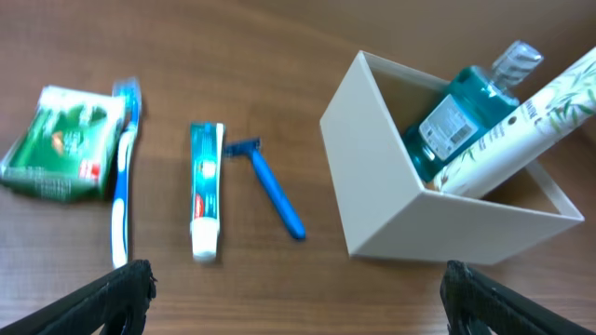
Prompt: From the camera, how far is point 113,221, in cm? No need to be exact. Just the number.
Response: 21

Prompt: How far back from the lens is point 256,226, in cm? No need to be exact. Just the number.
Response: 26

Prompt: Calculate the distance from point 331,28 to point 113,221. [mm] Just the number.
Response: 529

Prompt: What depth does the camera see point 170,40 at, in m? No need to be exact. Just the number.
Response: 0.38

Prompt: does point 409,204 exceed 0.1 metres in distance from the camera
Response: yep

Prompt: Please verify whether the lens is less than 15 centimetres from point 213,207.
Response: nope

